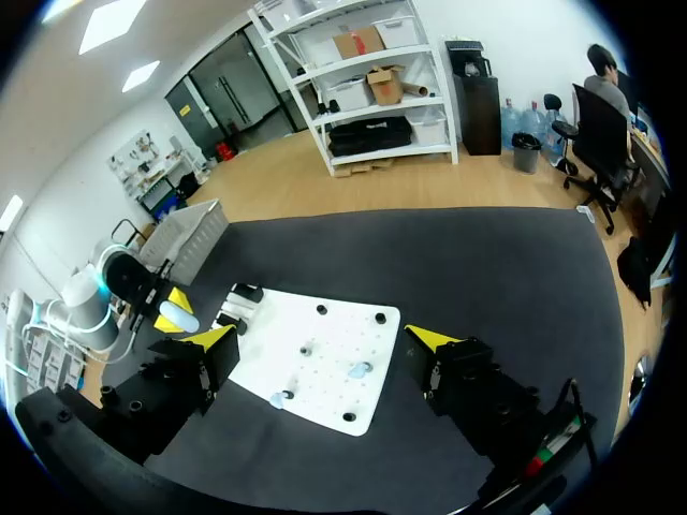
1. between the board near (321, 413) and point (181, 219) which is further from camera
point (181, 219)
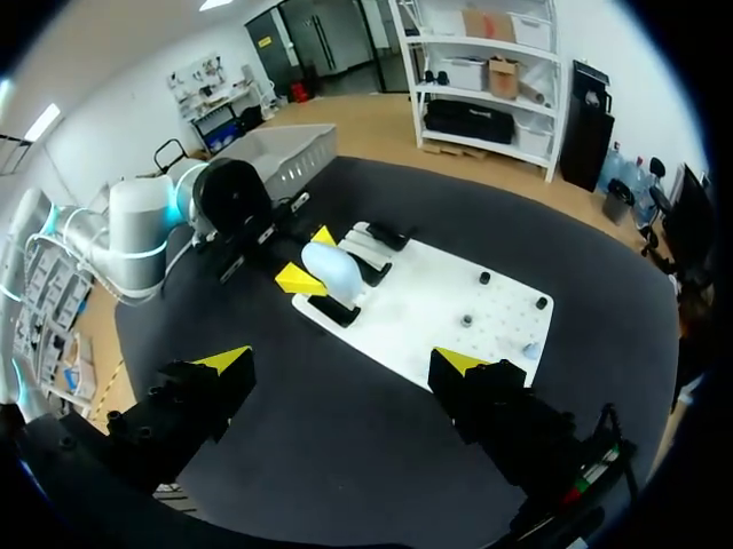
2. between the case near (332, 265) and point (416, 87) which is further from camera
point (416, 87)
